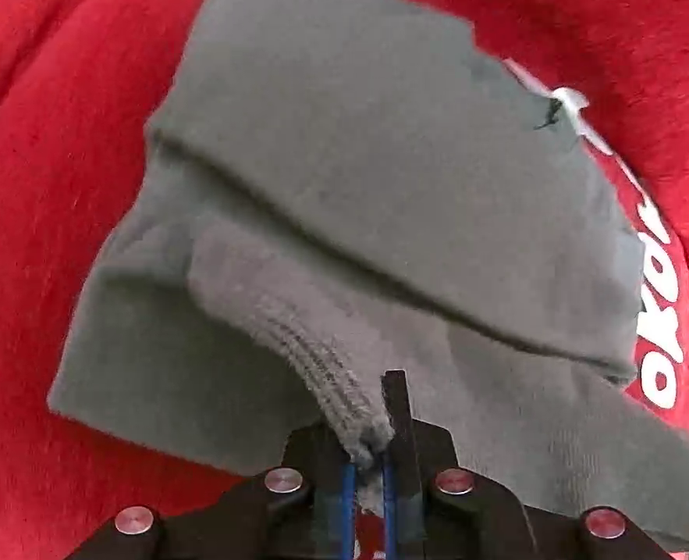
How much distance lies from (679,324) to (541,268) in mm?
344

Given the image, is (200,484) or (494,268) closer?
(200,484)

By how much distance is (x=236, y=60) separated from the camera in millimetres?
227

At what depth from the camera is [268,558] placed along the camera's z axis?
67mm

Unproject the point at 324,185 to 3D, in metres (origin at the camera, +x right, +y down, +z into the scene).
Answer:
(-0.010, -0.049, 0.247)

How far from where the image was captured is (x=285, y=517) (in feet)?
0.254

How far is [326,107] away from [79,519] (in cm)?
25.0

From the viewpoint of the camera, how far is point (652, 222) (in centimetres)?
50.5

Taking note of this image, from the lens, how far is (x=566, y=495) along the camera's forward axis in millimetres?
167

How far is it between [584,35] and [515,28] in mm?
65

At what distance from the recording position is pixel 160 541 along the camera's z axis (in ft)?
0.221

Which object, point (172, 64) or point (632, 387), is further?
point (632, 387)

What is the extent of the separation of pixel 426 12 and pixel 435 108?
83 mm

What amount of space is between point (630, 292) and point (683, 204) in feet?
0.561

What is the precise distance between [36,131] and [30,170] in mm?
21

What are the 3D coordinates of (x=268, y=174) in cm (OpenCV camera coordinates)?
(-3.7, -5.1, 22.9)

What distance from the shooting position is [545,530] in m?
0.071

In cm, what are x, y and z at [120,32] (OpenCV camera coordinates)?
(-12.9, -13.8, 22.6)

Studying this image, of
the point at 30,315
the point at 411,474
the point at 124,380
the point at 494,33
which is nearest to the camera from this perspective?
the point at 411,474

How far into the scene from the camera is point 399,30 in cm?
29.7

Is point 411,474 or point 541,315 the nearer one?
point 411,474

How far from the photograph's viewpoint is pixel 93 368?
0.155 meters

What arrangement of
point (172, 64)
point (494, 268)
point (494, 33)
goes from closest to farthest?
point (172, 64) → point (494, 268) → point (494, 33)
